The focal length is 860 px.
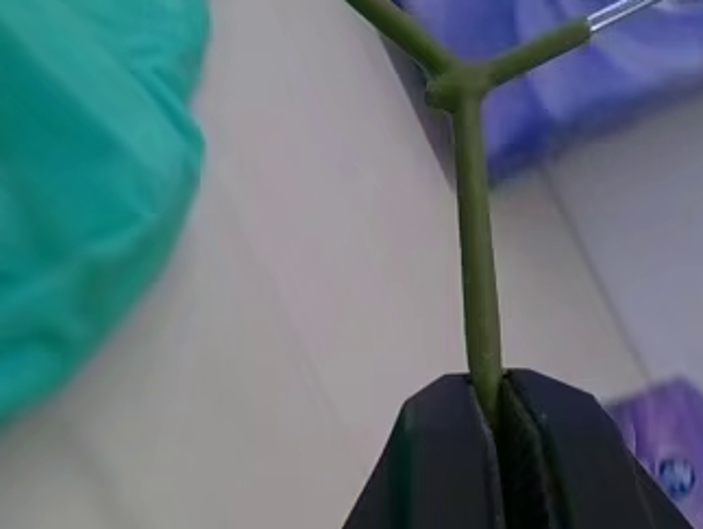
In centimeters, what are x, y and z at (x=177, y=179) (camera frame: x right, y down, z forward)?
(-5.3, -2.6, 26.9)

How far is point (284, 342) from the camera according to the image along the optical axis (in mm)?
334

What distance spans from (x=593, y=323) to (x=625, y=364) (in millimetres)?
48

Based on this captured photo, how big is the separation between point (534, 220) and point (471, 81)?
53.4cm

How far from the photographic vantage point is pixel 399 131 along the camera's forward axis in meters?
0.514

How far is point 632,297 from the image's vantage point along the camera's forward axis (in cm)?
65.9

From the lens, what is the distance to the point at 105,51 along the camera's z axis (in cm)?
28.4

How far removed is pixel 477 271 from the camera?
103 millimetres

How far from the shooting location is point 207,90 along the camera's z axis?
36.4cm

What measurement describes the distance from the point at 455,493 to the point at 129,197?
18.7cm

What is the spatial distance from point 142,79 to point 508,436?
24.1 cm

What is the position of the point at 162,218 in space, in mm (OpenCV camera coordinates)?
(-53, -13, 250)

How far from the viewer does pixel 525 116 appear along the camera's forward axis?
496mm

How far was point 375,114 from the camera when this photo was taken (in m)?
0.496

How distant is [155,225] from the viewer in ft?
0.804

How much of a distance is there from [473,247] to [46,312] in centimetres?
13.7

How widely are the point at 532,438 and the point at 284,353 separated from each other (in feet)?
0.845

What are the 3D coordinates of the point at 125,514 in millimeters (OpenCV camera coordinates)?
(-62, 69, 238)
